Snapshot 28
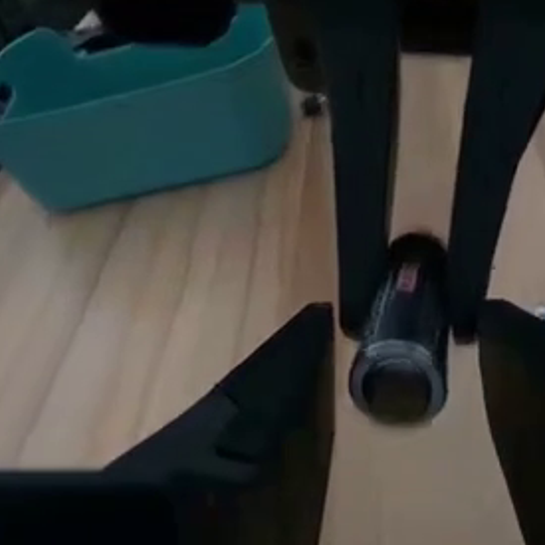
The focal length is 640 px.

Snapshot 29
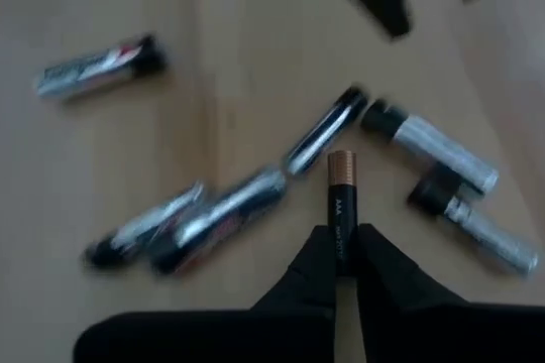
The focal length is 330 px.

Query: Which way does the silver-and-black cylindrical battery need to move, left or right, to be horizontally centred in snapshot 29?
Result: right
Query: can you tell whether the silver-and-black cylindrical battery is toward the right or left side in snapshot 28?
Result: right
